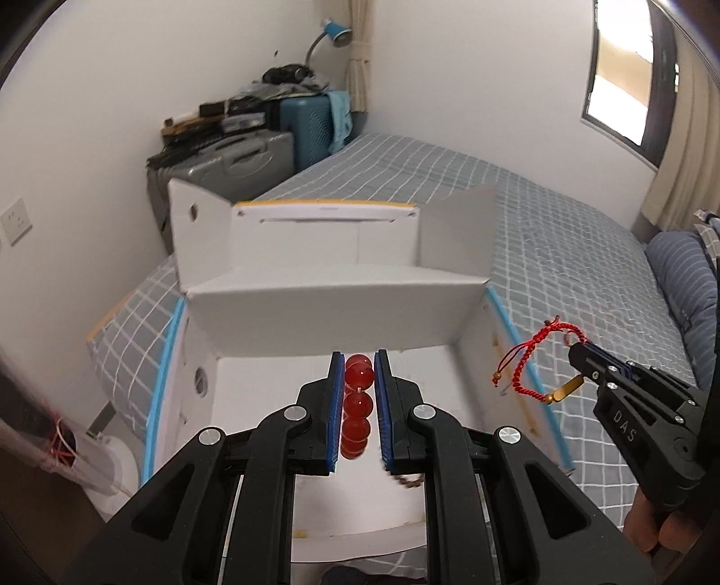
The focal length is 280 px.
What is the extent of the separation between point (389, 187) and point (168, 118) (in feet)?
2.482

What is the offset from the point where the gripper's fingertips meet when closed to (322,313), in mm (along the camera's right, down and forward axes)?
(-38, -16, 162)

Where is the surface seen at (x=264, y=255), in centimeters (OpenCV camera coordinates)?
(-16.5, -7.1, 46.5)

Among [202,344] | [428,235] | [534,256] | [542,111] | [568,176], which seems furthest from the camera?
[568,176]

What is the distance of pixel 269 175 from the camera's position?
0.787 metres

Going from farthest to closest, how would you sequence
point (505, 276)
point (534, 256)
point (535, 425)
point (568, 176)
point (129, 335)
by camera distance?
point (568, 176), point (534, 256), point (505, 276), point (129, 335), point (535, 425)

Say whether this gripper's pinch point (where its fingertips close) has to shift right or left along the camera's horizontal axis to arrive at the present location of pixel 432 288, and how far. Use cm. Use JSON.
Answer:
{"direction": "right", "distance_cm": 8.0}

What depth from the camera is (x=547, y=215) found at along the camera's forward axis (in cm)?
83.7

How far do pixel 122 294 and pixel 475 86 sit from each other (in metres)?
1.565

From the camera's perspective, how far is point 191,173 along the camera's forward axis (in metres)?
0.527

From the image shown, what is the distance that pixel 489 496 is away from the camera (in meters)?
0.053

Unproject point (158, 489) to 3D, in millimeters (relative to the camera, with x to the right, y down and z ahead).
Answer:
(-47, 45, 39)

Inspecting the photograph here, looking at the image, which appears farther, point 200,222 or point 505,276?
point 505,276

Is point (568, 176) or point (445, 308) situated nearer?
point (445, 308)

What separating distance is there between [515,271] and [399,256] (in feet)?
0.958

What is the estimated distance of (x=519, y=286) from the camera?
1.697 ft

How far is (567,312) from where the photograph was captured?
1.567 ft

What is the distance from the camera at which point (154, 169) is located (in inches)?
21.60

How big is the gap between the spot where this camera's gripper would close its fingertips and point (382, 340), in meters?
0.218

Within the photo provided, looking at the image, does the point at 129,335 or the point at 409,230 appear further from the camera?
the point at 409,230

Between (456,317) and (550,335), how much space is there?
0.248 metres

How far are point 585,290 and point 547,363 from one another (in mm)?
369

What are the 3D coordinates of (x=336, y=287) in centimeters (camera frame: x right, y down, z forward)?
(-2.1, -0.8, 27.0)

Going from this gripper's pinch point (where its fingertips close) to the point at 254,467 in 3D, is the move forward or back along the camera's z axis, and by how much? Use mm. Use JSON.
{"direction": "back", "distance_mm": 79}

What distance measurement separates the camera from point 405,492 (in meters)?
0.235

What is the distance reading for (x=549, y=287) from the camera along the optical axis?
536 millimetres

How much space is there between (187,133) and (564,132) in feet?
4.659
